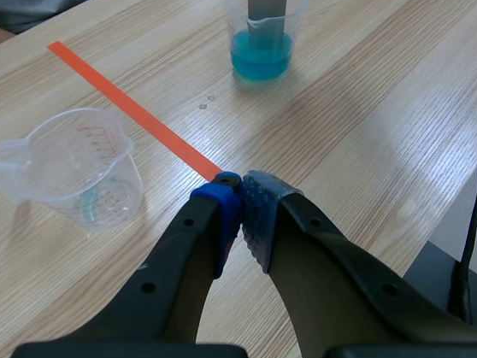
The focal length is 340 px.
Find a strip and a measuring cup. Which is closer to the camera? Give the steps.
Strip: pixel (164, 135), depth ≈ 38.9 cm
Measuring cup: pixel (73, 166), depth ≈ 33.2 cm
Comparison: 33.2 < 38.9
Answer: measuring cup
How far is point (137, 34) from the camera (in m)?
0.50
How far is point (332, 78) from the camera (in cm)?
42.9
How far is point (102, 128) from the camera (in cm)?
30.4
